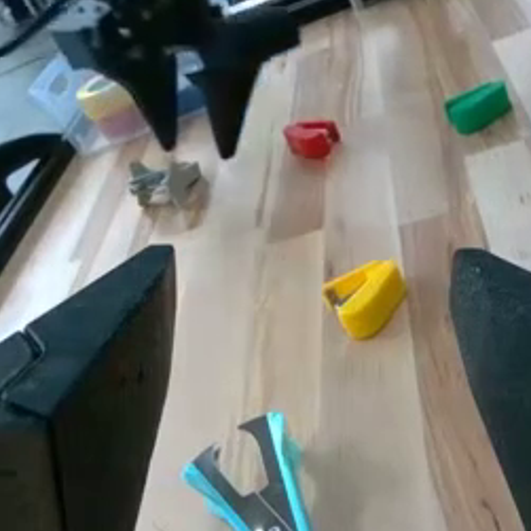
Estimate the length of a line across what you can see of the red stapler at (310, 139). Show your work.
Actual size ≈ 3.8 cm
Opposite edges: (286, 139), (339, 139)
Size in pixels = 339 - 286 = 53 px
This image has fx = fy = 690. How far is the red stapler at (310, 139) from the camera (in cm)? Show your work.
Distance = focal length × actual size / size in pixels = 690 × 3.8 / 53 = 49.5 cm
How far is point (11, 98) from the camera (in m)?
4.47
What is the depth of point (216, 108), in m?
0.46
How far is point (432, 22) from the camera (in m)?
0.60
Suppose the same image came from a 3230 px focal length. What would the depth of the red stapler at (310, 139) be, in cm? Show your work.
Distance = focal length × actual size / size in pixels = 3230 × 3.8 / 53 = 231.6 cm
